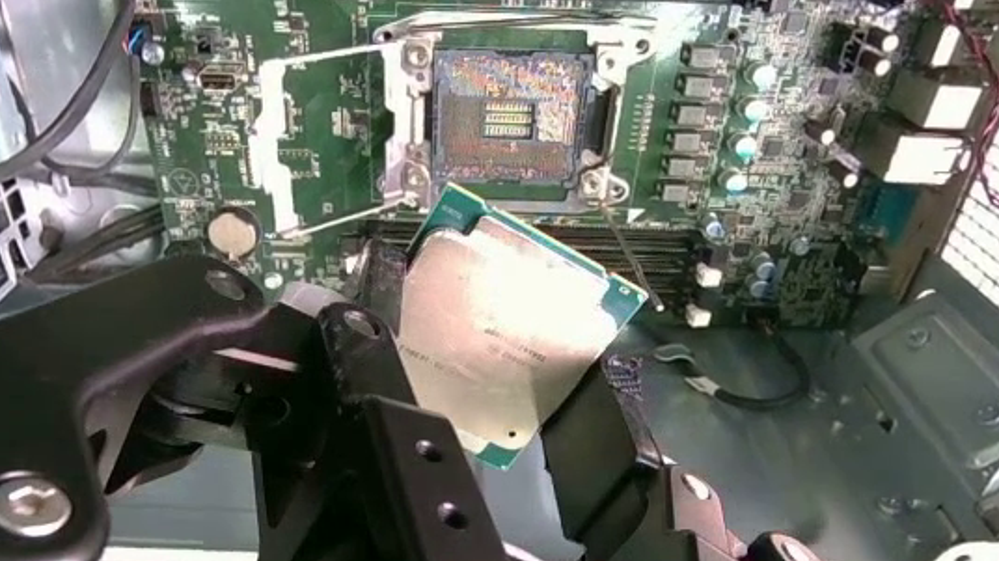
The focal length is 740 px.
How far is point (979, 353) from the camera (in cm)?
24.3
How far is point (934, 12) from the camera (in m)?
0.25
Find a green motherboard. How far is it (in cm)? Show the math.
Position in the image: (692, 105)
Opposite edges: (150, 130), (964, 130)
Span in the image = 964 - 150 = 814 px
Physical span ~ 30.3 cm
Depth = focal length * physical span / span in the image = 740 * 30.3 / 814 = 27.5 cm
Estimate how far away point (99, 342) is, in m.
0.08
